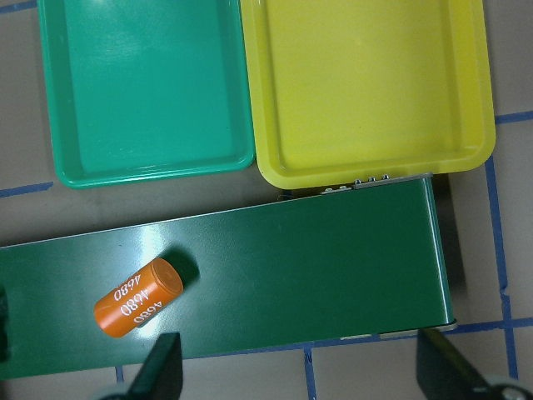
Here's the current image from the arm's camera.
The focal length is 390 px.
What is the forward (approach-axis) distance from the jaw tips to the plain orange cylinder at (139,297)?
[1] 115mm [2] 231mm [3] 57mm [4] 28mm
[2]
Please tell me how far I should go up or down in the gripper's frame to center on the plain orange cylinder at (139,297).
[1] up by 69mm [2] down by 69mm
[2]
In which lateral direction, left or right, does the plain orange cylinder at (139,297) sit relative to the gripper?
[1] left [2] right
[1]
